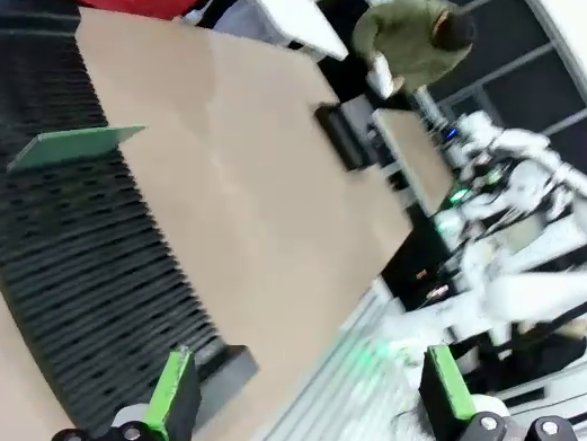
[INFO] lens-to-PCB at 73,148 distance: 326 millimeters.
[INFO] the rack at 77,261 camera depth: 315 millimeters.
[INFO] estimated depth of pixel 374,391: 862 millimeters.
[INFO] pixel 345,122 camera depth: 1028 millimeters.
[INFO] Euclidean the PCB at 73,148–pixel 580,150: 4985 millimeters.
[INFO] measured depth of pixel 443,190: 2374 millimeters.
[INFO] pixel 312,314 z distance from camera: 584 millimeters.
